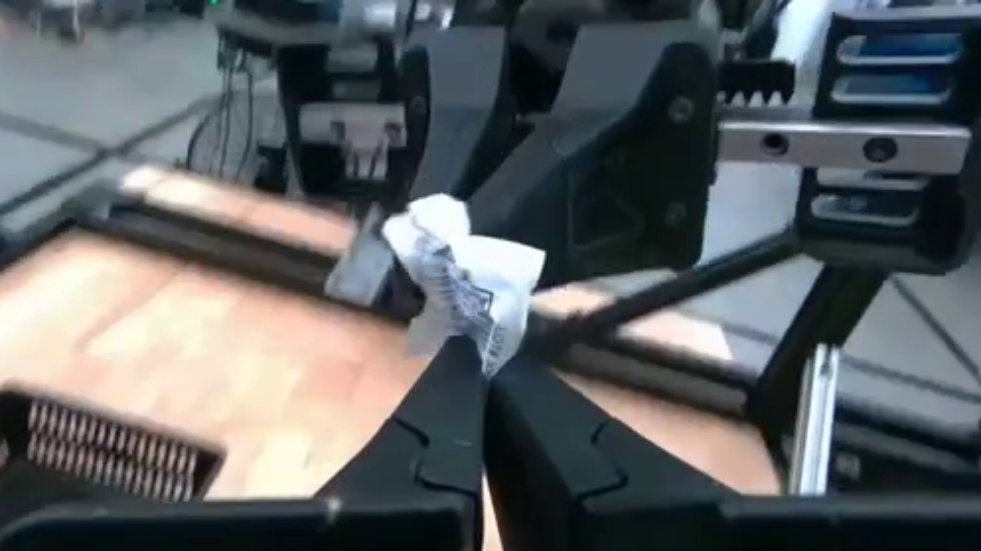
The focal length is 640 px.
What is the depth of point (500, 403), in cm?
8.5
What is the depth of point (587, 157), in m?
0.131
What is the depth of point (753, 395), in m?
0.606
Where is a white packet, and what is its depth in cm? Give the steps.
Position in the image: (472, 271)
Opposite edges: (404, 268), (530, 303)
Apparent span = sqrt((530 - 404)^2 + (303 - 268)^2) = 131 px
True span: about 2.2 cm
Distance = focal length * true span / apparent span = 640 * 2.2 / 131 = 10.7 cm
